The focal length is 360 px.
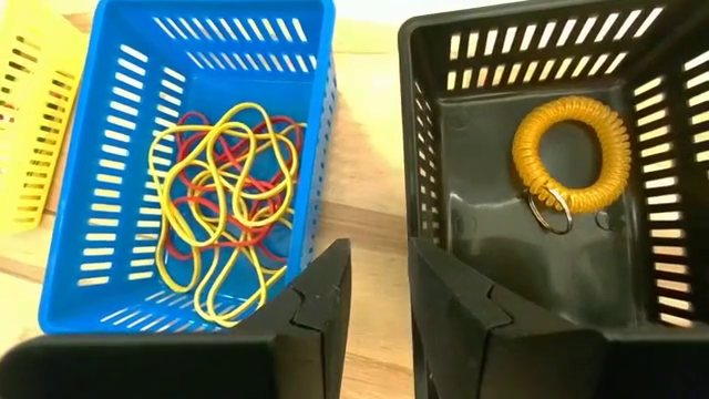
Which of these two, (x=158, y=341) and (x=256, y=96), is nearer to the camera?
(x=158, y=341)

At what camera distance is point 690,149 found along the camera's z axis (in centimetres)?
13.2

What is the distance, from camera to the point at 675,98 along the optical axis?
138 mm

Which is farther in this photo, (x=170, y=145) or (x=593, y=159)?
(x=170, y=145)

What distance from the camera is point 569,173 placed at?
16.5 centimetres

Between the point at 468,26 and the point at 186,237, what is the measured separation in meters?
0.16

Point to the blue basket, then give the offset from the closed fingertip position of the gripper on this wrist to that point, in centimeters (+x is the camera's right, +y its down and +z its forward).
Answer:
[122,166], offset (-12.5, -3.5, 6.9)

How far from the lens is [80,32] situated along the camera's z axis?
223 millimetres

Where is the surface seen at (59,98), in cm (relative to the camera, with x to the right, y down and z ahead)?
(-17.9, -6.2, 21.8)

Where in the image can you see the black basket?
(465,166)

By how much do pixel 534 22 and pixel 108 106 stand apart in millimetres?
186

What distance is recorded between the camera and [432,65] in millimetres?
155

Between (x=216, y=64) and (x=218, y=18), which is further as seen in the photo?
(x=216, y=64)

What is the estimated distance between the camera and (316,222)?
18.8 cm

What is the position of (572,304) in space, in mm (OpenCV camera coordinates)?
(98, 47, 161)

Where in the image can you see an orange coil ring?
(571,155)

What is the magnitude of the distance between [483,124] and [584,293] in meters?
0.09

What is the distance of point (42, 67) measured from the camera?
202mm

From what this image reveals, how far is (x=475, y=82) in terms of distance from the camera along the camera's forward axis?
0.546ft
